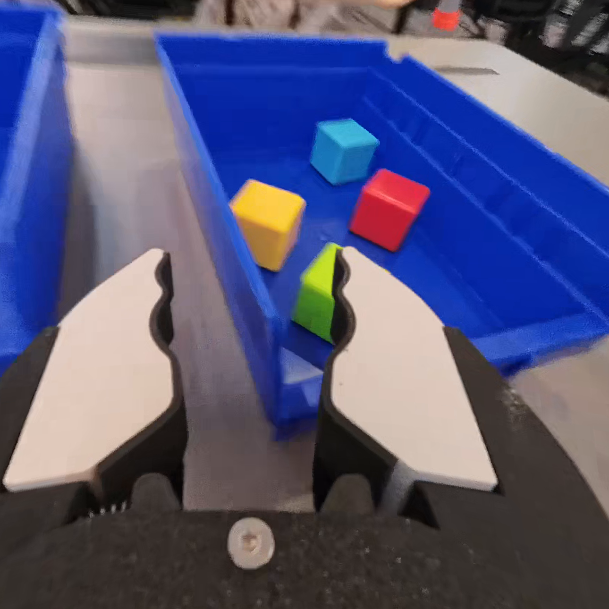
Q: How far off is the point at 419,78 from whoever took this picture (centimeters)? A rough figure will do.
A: About 32 centimetres.
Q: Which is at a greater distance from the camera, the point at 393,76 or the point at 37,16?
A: The point at 393,76 is farther.
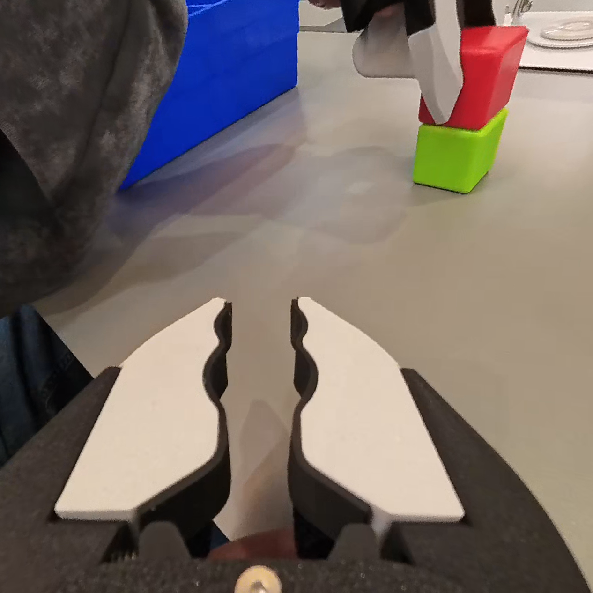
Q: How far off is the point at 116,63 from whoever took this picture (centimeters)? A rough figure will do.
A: About 21 centimetres.
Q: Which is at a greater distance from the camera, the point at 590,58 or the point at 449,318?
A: The point at 590,58 is farther.
